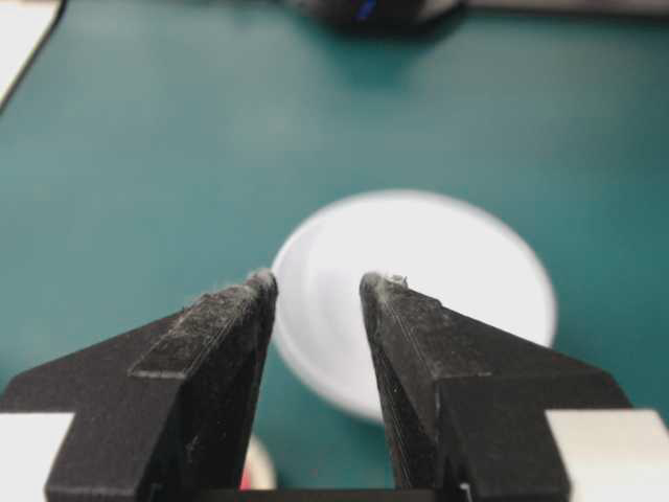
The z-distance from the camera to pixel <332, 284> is 429 millimeters.
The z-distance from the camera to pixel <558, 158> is 566 millimeters.
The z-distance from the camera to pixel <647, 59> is 668 millimeters.
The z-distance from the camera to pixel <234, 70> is 627 millimeters.
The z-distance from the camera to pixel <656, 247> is 506 millimeters.
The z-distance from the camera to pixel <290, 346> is 373 millimeters.
